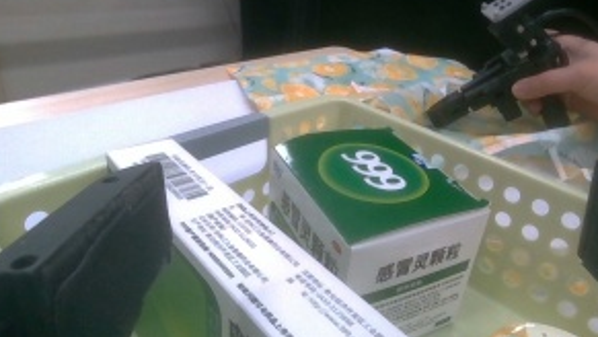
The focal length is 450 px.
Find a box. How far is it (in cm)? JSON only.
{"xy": [383, 218], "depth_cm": 18.5}
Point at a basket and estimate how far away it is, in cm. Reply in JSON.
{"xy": [531, 282], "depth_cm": 23.9}
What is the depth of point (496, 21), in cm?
40.5
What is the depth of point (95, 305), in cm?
6.6
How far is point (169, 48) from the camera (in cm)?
169.2
